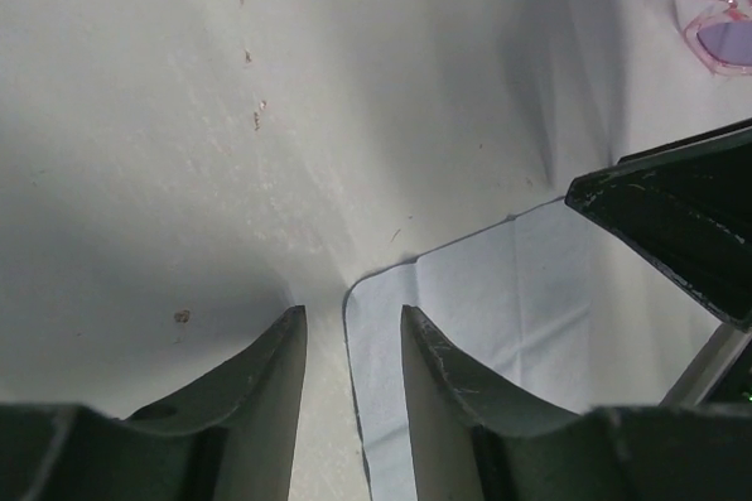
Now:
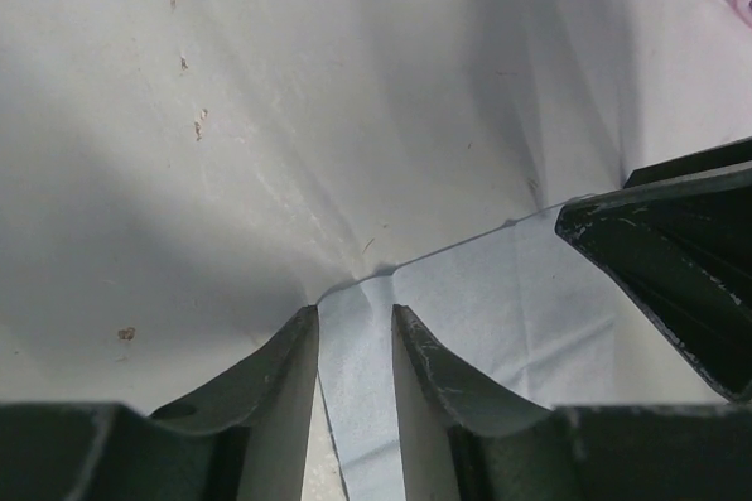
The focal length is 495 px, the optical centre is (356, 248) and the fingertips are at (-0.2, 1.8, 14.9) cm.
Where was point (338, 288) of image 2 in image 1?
[370, 274]
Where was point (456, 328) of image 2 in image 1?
[464, 315]
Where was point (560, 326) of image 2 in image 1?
[548, 313]
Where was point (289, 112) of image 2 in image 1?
[339, 105]
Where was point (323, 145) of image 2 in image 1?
[363, 139]
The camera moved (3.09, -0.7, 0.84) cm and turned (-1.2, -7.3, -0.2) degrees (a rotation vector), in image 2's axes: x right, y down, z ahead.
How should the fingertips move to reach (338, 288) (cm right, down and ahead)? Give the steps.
Match in image 1: (370, 274)
Lens distortion: small
Corrected for the turn = (370, 274) rotated by (1.2, 7.3, 0.2) degrees = (434, 264)
Shift in x = 434 - 338 = 96 px
Pixels from centre = 434 - 356 = 78 px
Depth = (focal length · move right - pixels from centre · move ahead) / shift = (495 · 3.09 - 78 · 0.84) / 96 = (1529.55 - 65.52) / 96 = 1464.03 / 96 = 15.3 cm
Right of the camera = (x - centre x) · depth / focal length = (338 - 356) · 15.3 / 495 = -0.6 cm
Down from the camera = (y - centre y) · depth / focal length = (288 - 248) · 15.3 / 495 = 1.2 cm
Offset = (right, down, depth) - fingertips = (-0.6, 1.2, 15.3) - (-0.2, 1.8, 14.9) = (-0.4, -0.6, 0.4) cm
Between the fingers? maybe
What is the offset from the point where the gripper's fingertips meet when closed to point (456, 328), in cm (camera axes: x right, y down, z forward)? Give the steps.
Match in image 1: (464, 315)
Lens distortion: small
Corrected for the turn = (464, 315) rotated by (1.2, 7.3, 0.2) degrees = (532, 307)
Shift in x = 532 - 456 = 76 px
Pixels from centre = 532 - 356 = 176 px
Depth = (focal length · move right - pixels from centre · move ahead) / shift = (495 · 3.09 - 176 · 0.84) / 76 = (1529.55 - 147.84) / 76 = 1381.71 / 76 = 18.2 cm
Right of the camera = (x - centre x) · depth / focal length = (456 - 356) · 18.2 / 495 = 3.7 cm
Down from the camera = (y - centre y) · depth / focal length = (328 - 248) · 18.2 / 495 = 2.9 cm
Offset = (right, down, depth) - fingertips = (3.7, 2.9, 18.2) - (-0.2, 1.8, 14.9) = (3.9, 1.1, 3.3) cm
Between the fingers? no
